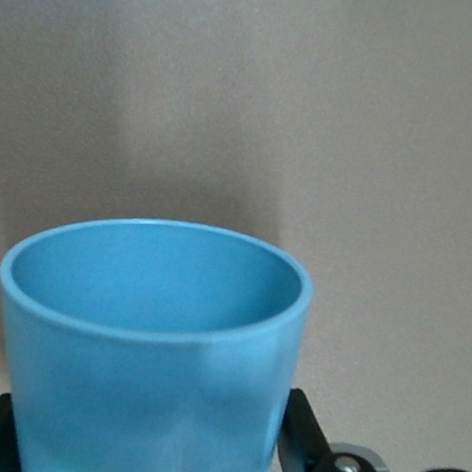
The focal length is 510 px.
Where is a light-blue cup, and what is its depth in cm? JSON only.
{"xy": [124, 406], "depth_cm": 10.4}
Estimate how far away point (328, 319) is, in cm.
18.9
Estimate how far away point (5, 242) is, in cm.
17.3
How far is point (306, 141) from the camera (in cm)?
17.7
